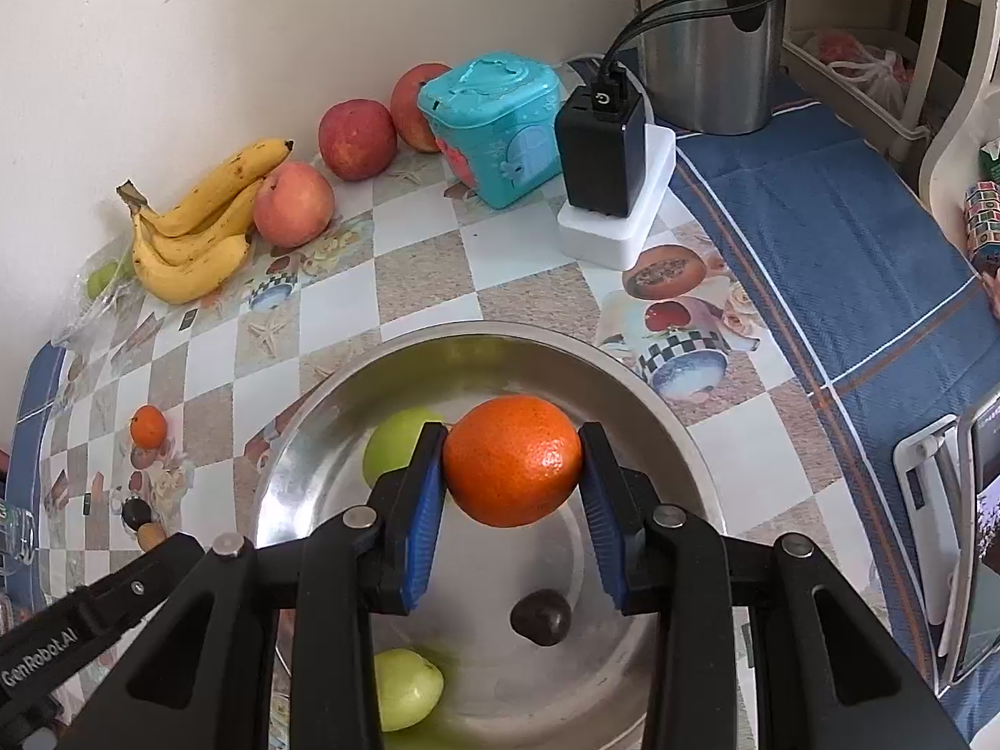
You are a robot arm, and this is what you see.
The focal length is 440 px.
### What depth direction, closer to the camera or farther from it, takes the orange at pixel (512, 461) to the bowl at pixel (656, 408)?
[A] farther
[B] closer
[A]

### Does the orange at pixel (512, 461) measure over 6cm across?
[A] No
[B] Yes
[A]

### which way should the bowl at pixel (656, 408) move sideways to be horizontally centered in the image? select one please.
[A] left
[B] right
[A]

